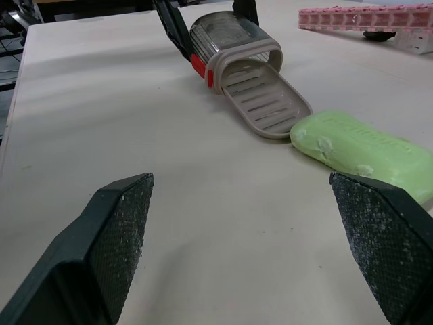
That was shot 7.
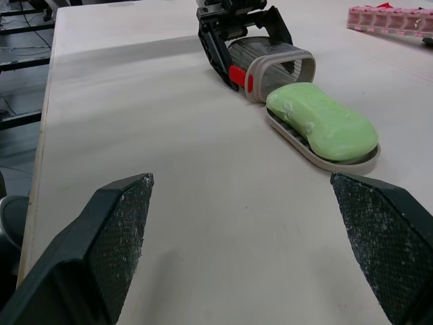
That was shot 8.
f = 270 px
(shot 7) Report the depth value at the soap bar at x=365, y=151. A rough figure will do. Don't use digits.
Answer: Fourteen centimetres
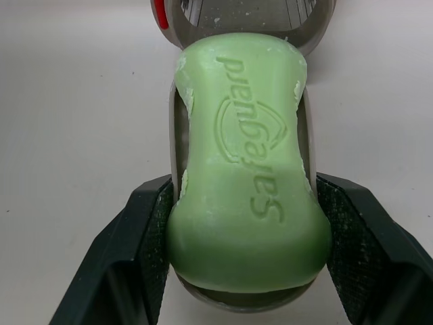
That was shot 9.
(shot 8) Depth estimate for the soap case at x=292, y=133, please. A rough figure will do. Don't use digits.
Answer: Twenty centimetres
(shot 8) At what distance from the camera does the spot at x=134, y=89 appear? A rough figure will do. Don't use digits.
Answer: Twenty-seven centimetres
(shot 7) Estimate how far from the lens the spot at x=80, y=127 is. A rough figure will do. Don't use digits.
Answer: Twenty-two centimetres
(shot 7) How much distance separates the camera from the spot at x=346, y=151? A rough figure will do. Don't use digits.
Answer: Fifteen centimetres
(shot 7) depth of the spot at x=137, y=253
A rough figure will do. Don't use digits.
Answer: Nine centimetres
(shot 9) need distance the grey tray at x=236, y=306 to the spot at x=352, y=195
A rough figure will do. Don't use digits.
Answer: Five centimetres
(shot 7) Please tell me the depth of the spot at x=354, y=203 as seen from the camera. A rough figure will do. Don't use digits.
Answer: Nine centimetres
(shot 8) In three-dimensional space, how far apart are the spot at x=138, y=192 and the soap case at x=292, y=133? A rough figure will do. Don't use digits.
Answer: Fourteen centimetres
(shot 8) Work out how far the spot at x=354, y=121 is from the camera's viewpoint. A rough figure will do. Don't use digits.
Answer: Eighteen centimetres
